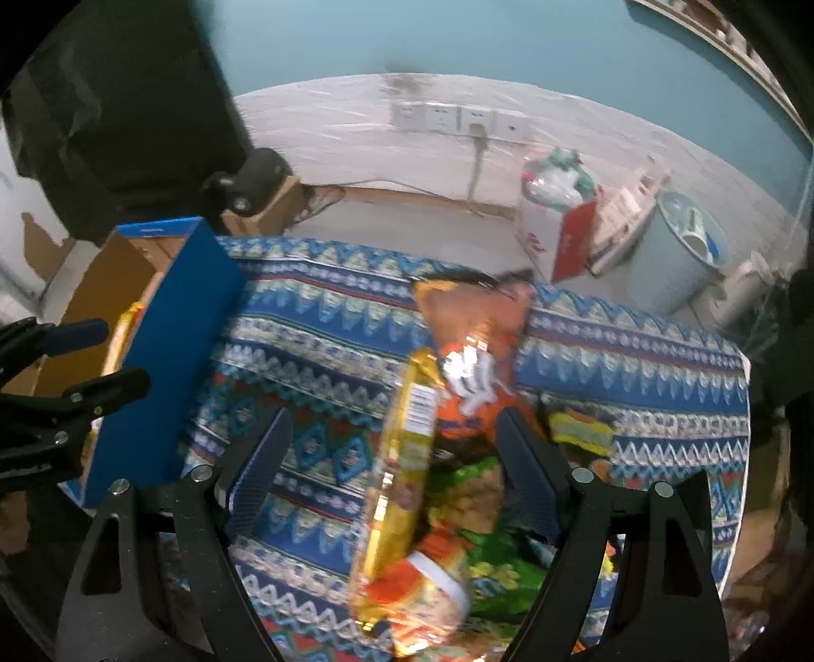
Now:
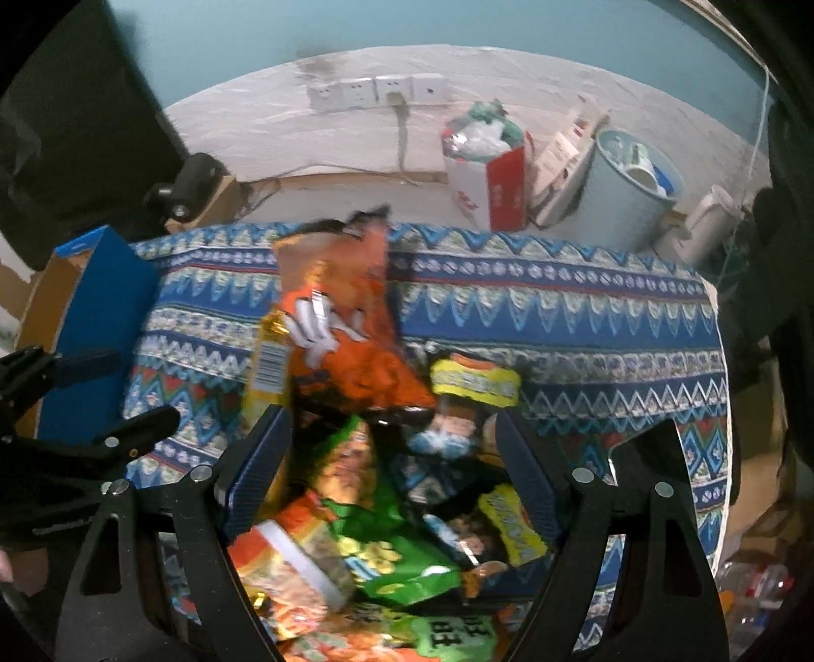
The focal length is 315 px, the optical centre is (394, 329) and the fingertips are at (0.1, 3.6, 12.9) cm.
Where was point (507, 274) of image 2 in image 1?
[603, 340]
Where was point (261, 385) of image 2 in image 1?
[412, 427]
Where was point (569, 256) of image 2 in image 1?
[650, 328]
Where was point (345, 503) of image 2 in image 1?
[484, 533]
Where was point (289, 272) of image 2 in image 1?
[443, 319]
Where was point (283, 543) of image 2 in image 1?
[434, 572]
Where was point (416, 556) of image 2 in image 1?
[529, 575]
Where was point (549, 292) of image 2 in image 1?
[632, 359]
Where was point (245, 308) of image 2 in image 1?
[360, 335]
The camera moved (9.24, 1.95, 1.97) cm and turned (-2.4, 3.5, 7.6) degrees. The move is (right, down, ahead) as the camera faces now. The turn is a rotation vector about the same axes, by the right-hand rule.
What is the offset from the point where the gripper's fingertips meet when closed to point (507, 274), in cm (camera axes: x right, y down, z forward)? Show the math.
Same point in image 1: (603, 340)
Lens distortion: too large to triangulate
Depth by eye ≈ 25.0 cm
Right of the camera ≈ 9.5 cm
Down from the camera ≈ -4.6 cm
From the fingertips = (right, down, depth) - fingertips = (9.5, -4.6, 25.0) - (0.1, 3.6, 12.9) = (9.4, -8.2, 12.1) cm
If I closed now, would that point be between the fingertips? no
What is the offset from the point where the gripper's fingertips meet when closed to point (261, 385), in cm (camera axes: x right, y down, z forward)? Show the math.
Same point in image 1: (412, 427)
Lens distortion: too large to triangulate
Depth by eye ≈ 18.6 cm
Right of the camera ≈ -8.5 cm
Down from the camera ≈ 3.6 cm
From the fingertips = (right, down, depth) - fingertips = (-8.5, 3.6, 18.6) - (0.1, 3.6, 12.9) = (-8.6, 0.0, 5.7) cm
If I closed now, would that point be between the fingertips? no
